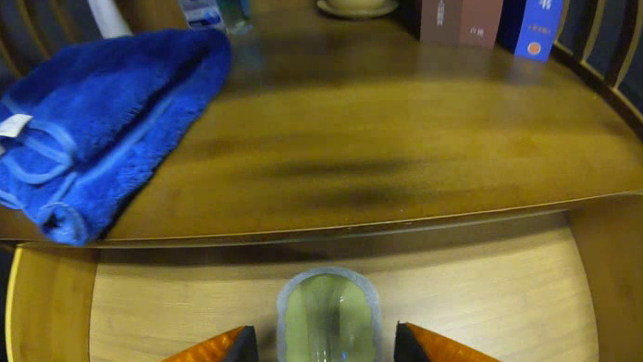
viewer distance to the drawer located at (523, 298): 7.0 in
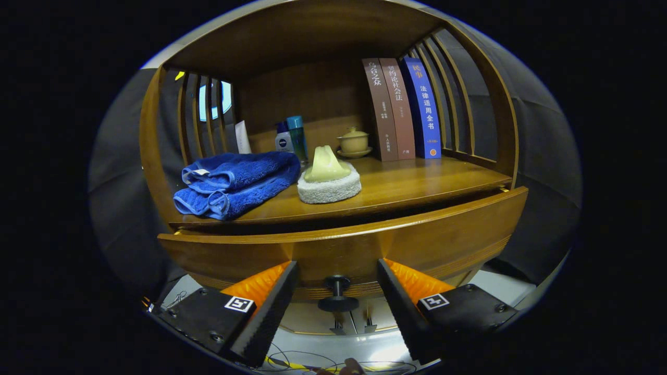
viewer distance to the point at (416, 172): 9.0 in
